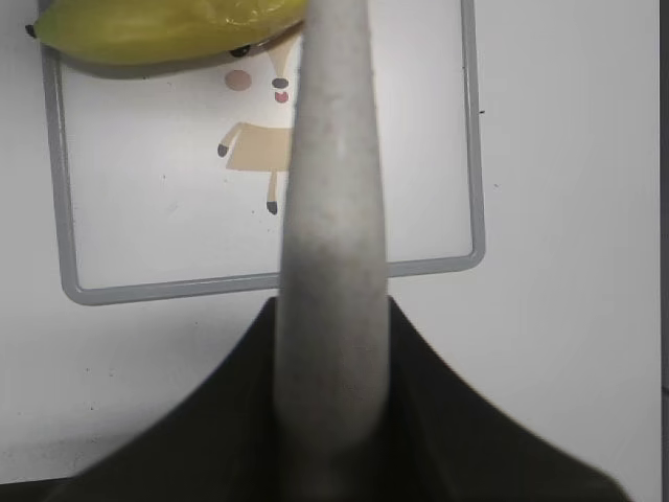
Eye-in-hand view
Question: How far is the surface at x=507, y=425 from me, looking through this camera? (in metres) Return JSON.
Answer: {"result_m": 0.070}

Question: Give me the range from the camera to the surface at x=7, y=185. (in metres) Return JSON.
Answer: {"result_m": 0.256}

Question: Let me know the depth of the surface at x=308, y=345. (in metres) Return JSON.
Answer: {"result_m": 0.077}

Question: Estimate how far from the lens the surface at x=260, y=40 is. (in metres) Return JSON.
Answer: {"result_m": 0.247}

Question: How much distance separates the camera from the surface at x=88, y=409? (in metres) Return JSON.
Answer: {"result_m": 0.266}

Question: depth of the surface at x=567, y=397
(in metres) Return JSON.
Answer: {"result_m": 0.300}

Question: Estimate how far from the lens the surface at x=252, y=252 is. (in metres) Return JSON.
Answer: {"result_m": 0.270}

